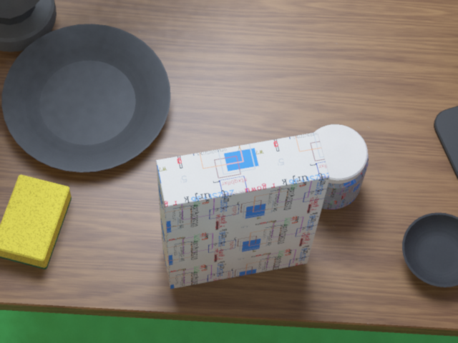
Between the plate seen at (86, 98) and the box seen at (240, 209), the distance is 0.4 meters.
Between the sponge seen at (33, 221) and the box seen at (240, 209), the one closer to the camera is the box.
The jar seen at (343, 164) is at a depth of 1.5 meters.
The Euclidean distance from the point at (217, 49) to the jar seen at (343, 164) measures 0.3 meters.
